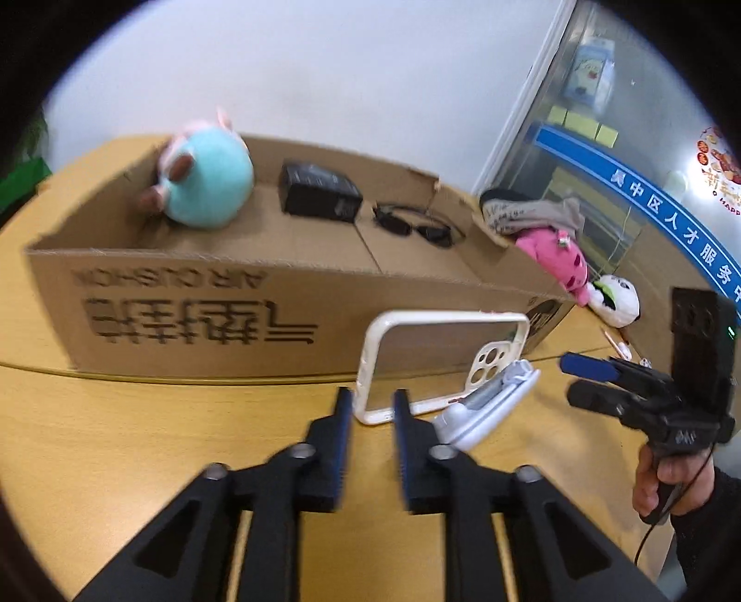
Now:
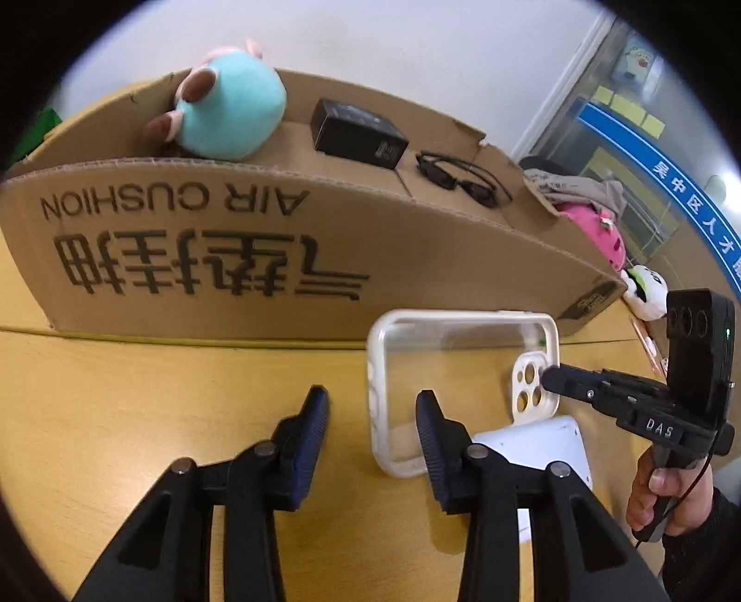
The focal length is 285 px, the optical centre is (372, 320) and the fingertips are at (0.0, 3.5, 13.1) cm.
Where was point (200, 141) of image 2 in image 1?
[184, 212]
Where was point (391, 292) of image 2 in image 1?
[338, 335]
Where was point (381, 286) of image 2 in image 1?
[330, 331]
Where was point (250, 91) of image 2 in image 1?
[222, 169]
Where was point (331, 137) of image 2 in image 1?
[294, 200]
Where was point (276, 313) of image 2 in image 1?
[252, 356]
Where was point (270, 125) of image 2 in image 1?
[241, 196]
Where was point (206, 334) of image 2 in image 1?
[201, 373]
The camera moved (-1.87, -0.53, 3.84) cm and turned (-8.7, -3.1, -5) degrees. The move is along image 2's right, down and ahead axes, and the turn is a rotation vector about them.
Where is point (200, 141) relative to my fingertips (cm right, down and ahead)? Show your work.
In image 1: (184, 212)
Lens distortion: too large to triangulate
Depth by eye ~ 15.4 cm
Right of the camera ~ -13.0 cm
Down from the camera ~ -13.6 cm
Offset = (right, down, depth) - fingertips = (-13.0, -13.6, 15.4) - (0.0, 3.5, 13.1) = (-13.0, -17.1, 2.3) cm
Is that point where the fingertips would close? no
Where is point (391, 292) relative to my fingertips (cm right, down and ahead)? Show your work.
In image 1: (338, 335)
Lens distortion: small
With the camera's turn undone = (338, 335) rotated by (8.7, 3.1, 5) degrees = (354, 289)
Shift in x = 354 - 391 = -37 px
Pixels from centre = 354 - 372 = -18 px
Depth = (focal length * move right - pixels from centre * move ahead) / shift = (285 * (-1.87) - (-18) * 3.84) / (-37) = (-532.95 - (-69.12)) / (-37) = -463.83 / (-37) = 12.5 cm
Right of the camera = (x - centre x) * depth / focal length = (391 - 372) * 12.5 / 285 = 0.8 cm
Down from the camera = (y - centre y) * depth / focal length = (292 - 320) * 12.5 / 285 = -1.2 cm
Offset = (right, down, depth) - fingertips = (0.8, -1.2, 12.5) - (0.0, 3.5, 13.1) = (0.8, -4.7, -0.6) cm
Is that point where the fingertips would close? no
